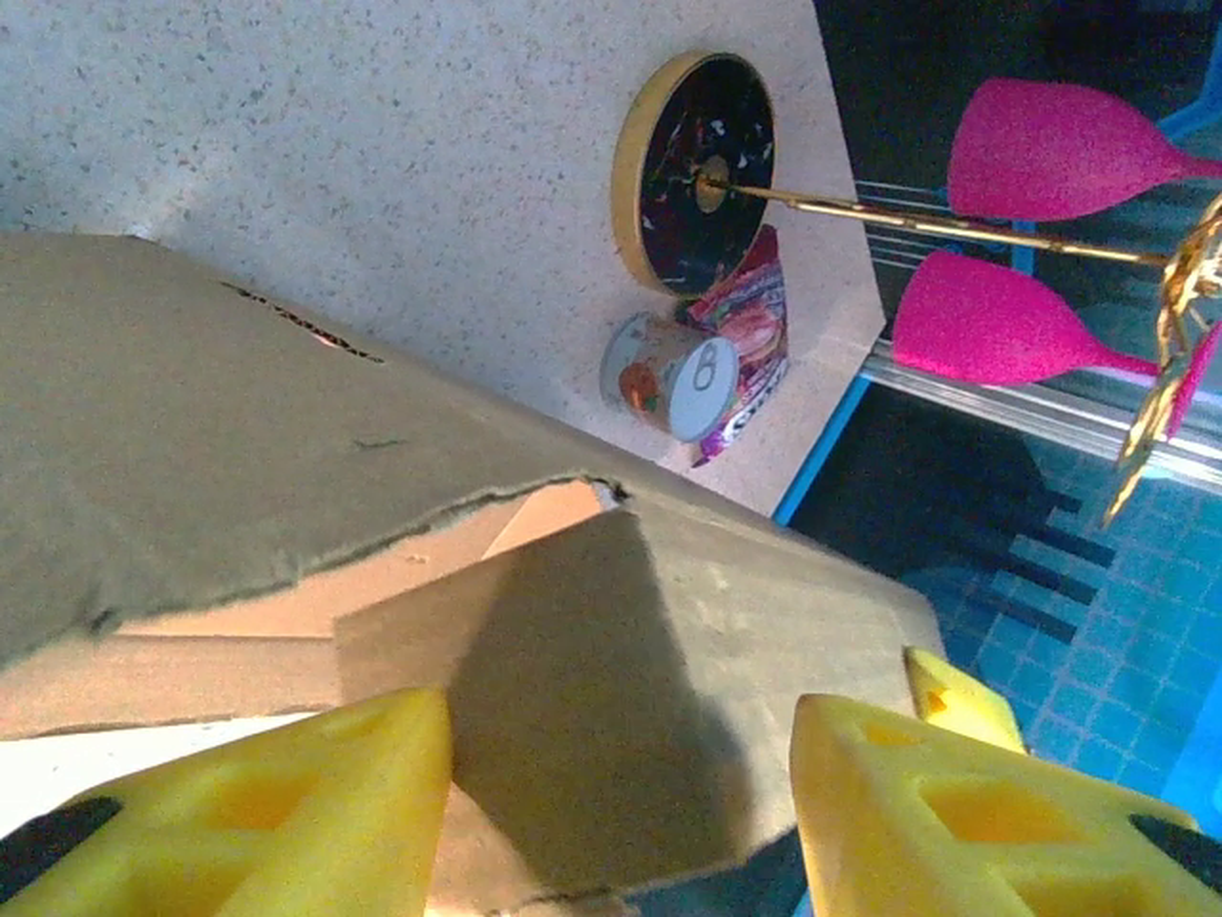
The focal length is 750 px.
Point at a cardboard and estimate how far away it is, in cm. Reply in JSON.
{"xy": [631, 616], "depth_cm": 9.2}
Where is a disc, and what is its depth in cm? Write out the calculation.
Location: (701, 113)
Endpoints: (668, 291), (716, 53)
Apparent span = sqrt((716 - 668)^2 + (291 - 53)^2) = 243 px
Physical span ≈ 14.6 cm
Distance from the camera = focal length * physical span / apparent span = 750 * 14.6 / 243 = 45.1 cm
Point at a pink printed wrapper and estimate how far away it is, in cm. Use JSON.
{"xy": [745, 306], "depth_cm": 57.3}
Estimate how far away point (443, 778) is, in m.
0.091
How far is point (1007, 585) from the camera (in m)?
0.750
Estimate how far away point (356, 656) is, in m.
0.113
